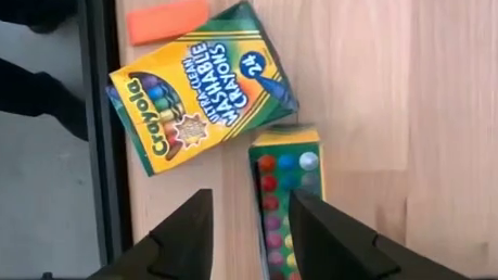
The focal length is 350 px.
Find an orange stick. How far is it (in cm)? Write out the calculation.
Pixel: (166, 21)
Edges: (127, 30), (209, 13)
Apparent size = √((209 − 127)² + (30 − 13)²) = 84 px
Actual size ≈ 5.7 cm
Depth = focal length × actual size ÷ apparent size = 350 × 5.7 ÷ 84 = 23.8 cm
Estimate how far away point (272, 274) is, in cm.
14.7
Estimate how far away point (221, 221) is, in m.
0.252
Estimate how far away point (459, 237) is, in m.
0.221
